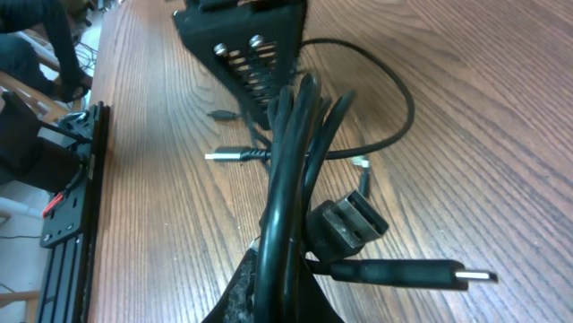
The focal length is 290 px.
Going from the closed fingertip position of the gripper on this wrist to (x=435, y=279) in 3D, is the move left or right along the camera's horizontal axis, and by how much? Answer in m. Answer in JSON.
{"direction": "right", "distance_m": 0.047}

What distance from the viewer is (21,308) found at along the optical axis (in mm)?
1230

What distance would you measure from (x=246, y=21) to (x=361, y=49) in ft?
0.808

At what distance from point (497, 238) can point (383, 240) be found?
82 mm

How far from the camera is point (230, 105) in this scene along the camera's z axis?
401mm

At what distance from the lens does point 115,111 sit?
50.9cm

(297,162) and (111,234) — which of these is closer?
(297,162)

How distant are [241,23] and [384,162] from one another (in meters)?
0.191

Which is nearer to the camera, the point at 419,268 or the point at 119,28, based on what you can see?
the point at 419,268

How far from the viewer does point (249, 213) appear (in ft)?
1.016

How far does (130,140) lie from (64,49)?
1.490m

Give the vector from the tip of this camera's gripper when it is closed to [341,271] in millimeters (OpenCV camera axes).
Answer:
(21, 5, 8)

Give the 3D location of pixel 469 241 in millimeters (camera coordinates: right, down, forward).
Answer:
(144, 63, 223)

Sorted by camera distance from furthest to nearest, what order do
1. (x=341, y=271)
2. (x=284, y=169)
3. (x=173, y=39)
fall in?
(x=173, y=39) → (x=341, y=271) → (x=284, y=169)

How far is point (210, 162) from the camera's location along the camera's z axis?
365 millimetres

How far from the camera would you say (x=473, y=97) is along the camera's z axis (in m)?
0.275

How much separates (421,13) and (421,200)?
237 mm

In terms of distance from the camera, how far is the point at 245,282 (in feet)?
0.231

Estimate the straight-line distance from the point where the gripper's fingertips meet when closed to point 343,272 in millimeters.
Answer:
23

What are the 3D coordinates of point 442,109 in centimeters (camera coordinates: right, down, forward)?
(15.4, -4.9, 28.1)

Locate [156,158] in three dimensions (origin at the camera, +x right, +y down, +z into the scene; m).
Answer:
(-0.181, -0.003, 0.409)

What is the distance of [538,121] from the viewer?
24.4 cm

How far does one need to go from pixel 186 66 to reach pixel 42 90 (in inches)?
58.91

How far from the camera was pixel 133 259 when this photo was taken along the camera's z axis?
34.0cm

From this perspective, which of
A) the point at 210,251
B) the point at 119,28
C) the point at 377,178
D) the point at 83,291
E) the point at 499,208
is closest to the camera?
the point at 499,208

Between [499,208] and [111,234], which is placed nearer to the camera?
[499,208]

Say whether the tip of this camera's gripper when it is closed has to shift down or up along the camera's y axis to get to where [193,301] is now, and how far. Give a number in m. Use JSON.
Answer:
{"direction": "down", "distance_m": 0.106}
